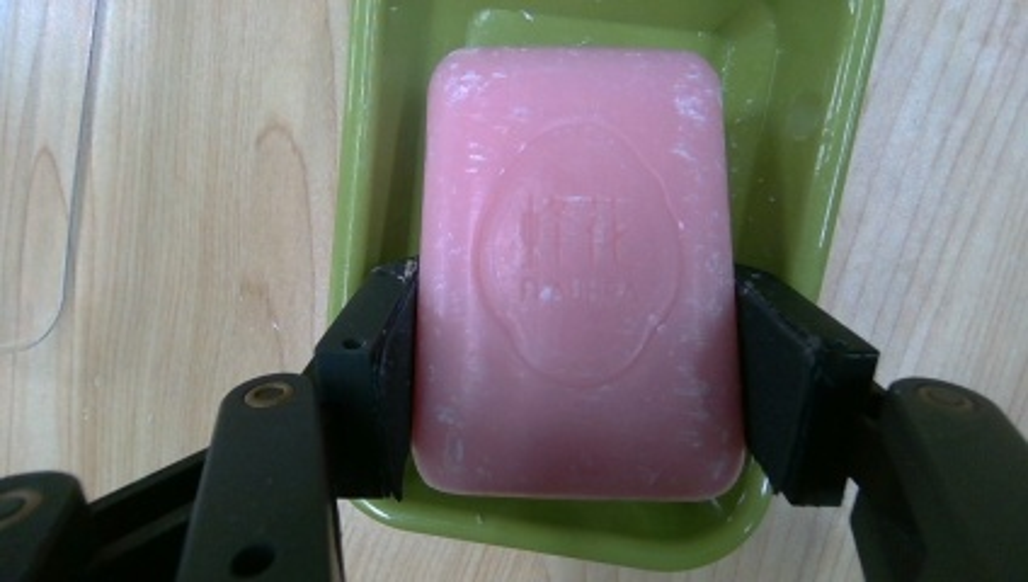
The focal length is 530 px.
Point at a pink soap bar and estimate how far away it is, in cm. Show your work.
Location: (575, 379)
Opposite edges: (579, 52), (579, 495)
Apparent span = 495 - 52 = 443 px
Actual span ≈ 6.5 cm
Depth = focal length * actual span / apparent span = 530 * 6.5 / 443 = 7.8 cm
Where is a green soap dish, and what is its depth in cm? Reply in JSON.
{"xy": [786, 47], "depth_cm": 10.4}
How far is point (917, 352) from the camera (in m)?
0.131
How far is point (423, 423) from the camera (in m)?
0.078
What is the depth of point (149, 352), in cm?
14.6
